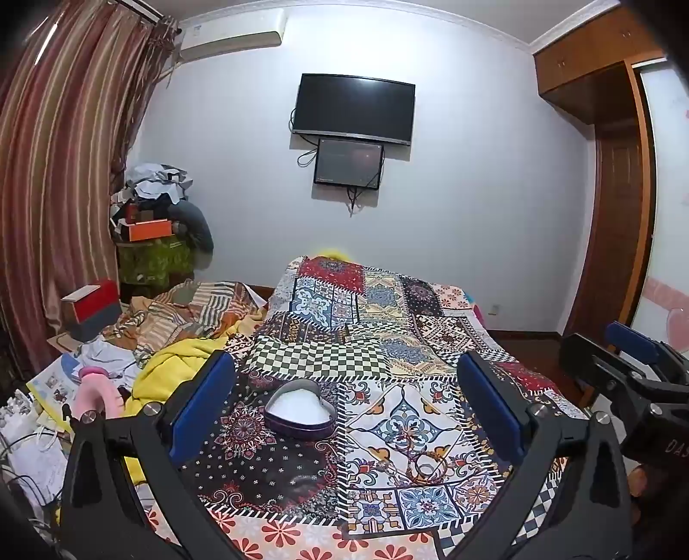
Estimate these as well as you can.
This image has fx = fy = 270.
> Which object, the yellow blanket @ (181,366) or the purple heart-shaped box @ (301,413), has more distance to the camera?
The yellow blanket
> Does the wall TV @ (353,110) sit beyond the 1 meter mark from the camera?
Yes
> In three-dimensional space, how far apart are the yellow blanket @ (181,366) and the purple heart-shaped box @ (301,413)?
0.30 meters
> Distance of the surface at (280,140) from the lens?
1.50 meters
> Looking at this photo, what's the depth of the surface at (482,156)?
1.48 meters
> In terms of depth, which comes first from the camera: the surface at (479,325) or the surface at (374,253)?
The surface at (479,325)
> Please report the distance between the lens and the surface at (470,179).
1.53 meters
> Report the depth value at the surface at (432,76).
1.33 meters
